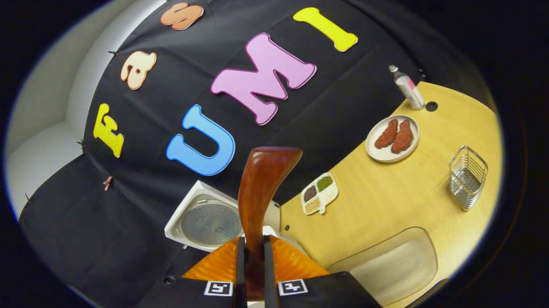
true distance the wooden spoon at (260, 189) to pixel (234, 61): 67 centimeters
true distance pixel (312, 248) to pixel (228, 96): 71 centimeters
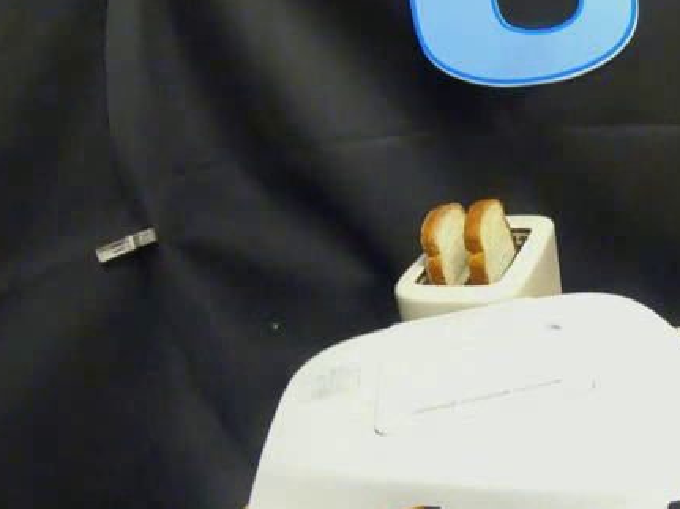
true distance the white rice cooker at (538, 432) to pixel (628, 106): 48 centimeters
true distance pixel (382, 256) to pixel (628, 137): 39 centimeters
